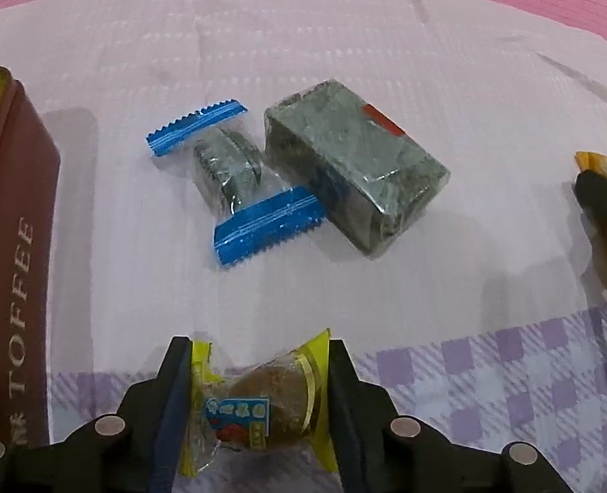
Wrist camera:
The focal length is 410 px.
camera depth of the open dark-red toffee tin (millimetres): 104
more remote of the surface at (484, 42) and the surface at (542, 156): surface at (484, 42)
